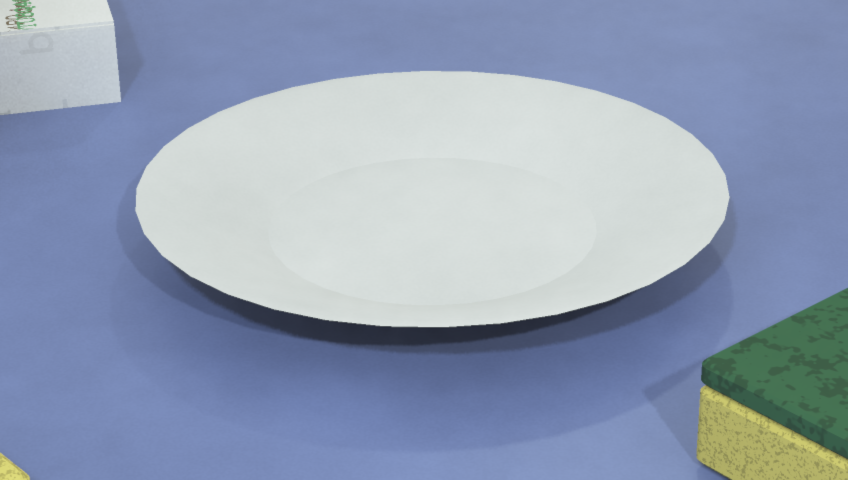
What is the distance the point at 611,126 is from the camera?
0.57 m

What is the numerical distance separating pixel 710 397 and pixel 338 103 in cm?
20.2

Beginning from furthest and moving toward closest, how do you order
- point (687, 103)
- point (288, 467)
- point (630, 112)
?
1. point (687, 103)
2. point (630, 112)
3. point (288, 467)

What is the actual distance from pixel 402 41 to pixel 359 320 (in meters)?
0.23

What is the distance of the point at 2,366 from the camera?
0.48 m

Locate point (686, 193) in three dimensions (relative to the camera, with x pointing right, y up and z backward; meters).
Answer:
(0.072, 0.013, -0.530)

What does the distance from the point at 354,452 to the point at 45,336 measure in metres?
0.10

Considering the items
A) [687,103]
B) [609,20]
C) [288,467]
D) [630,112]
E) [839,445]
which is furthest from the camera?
[609,20]

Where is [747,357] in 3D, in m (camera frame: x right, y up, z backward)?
(0.072, -0.026, -0.426)

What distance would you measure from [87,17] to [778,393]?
0.978ft

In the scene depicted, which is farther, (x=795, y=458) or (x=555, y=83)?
(x=555, y=83)

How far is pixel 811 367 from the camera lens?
1.383ft

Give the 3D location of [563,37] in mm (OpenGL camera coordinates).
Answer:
(49, 71, -678)

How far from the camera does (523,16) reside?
0.70m

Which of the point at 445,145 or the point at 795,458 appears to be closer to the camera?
the point at 795,458

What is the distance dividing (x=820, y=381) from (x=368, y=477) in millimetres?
103

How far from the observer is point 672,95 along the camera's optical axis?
63.0 centimetres

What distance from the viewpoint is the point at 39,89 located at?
622mm

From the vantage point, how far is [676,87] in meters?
0.64

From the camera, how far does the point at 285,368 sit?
0.48 metres

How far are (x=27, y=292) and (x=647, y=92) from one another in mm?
223

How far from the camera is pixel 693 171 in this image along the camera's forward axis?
539mm

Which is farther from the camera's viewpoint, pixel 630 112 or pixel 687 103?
pixel 687 103
